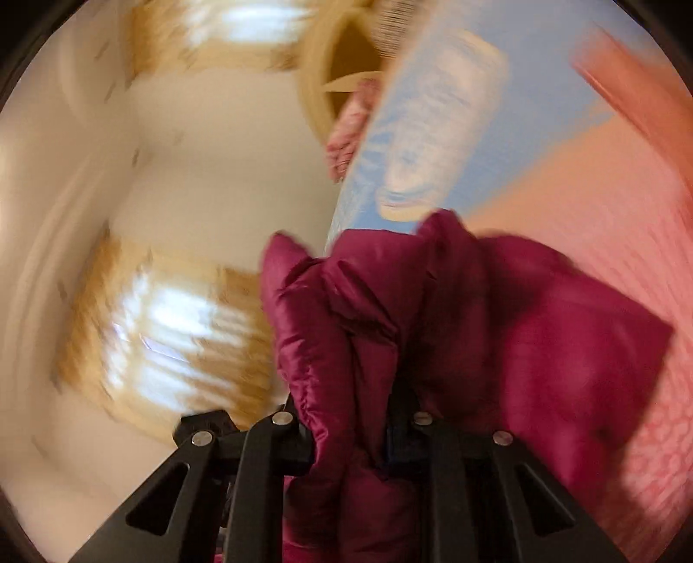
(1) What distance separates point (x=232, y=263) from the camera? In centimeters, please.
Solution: Roughly 187.0 cm from the viewpoint.
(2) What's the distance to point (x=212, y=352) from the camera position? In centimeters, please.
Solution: 160.7 cm.
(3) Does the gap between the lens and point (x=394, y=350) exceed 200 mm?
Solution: No.
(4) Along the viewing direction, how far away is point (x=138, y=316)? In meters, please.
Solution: I'd estimate 1.478 m.
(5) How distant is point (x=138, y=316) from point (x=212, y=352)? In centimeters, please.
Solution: Roughly 65.9 cm in a straight line.
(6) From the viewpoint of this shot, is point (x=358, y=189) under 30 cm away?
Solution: No.
